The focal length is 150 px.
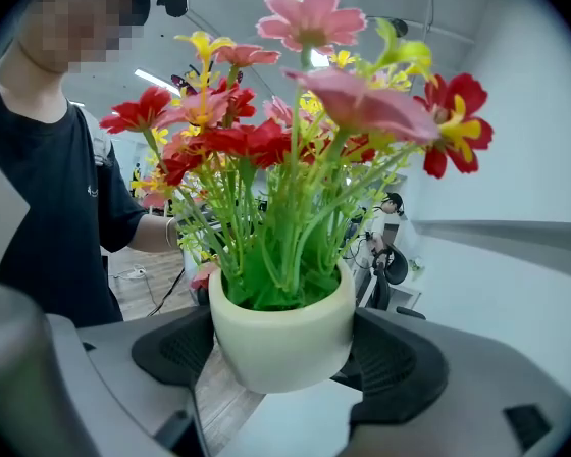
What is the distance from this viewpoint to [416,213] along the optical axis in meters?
1.73

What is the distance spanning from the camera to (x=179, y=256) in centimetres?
223.8

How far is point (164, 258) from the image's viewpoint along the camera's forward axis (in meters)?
2.02

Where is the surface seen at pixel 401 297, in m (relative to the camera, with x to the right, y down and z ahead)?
(1.448, 0.851, 1.560)

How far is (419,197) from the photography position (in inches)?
69.42

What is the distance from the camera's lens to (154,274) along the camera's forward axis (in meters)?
1.57

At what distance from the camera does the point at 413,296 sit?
4.560 feet

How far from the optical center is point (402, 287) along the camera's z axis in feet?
5.04

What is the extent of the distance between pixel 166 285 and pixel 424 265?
10.048 feet

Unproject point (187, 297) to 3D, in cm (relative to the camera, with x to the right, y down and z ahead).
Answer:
(-109.6, 76.3, 145.4)

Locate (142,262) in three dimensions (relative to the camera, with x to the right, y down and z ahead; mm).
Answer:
(-2053, 477, 1702)

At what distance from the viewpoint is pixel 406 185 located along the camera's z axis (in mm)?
2005

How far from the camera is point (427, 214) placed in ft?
4.67
